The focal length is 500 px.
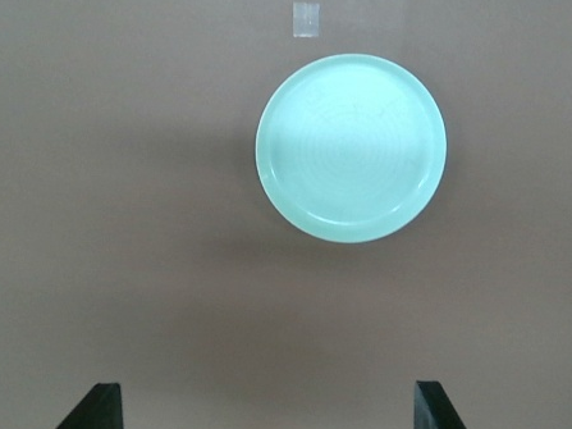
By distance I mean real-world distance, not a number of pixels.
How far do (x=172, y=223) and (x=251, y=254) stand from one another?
9.0cm

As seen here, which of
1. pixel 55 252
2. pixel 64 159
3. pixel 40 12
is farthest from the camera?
pixel 55 252

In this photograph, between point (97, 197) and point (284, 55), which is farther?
point (97, 197)

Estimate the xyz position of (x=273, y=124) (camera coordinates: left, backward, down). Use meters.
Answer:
(0.012, -0.489, -0.088)

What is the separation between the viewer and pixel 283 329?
1.843 ft

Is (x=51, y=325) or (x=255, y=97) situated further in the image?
(x=51, y=325)

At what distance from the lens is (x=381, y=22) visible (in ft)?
1.498

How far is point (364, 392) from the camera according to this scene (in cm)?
58.3

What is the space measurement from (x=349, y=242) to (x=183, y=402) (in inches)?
11.09

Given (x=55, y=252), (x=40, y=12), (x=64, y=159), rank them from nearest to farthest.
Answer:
(x=40, y=12) → (x=64, y=159) → (x=55, y=252)

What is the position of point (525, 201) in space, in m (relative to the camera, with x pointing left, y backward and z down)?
(-0.247, -0.503, -0.013)

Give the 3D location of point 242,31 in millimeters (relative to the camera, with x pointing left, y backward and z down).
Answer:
(41, -465, -173)

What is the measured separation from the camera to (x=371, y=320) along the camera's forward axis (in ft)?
1.815

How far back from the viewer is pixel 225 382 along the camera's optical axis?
1.925 ft

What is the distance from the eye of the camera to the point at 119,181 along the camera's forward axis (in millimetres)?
516

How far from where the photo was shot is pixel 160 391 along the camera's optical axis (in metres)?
0.595

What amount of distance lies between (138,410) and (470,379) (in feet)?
1.297

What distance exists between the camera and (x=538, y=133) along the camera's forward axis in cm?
48.1

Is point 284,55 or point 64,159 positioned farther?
point 64,159

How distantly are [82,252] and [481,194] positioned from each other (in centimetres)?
42.8

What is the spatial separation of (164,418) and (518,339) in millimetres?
426

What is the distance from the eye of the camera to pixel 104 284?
1.818 feet

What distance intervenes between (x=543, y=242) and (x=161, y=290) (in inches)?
16.30
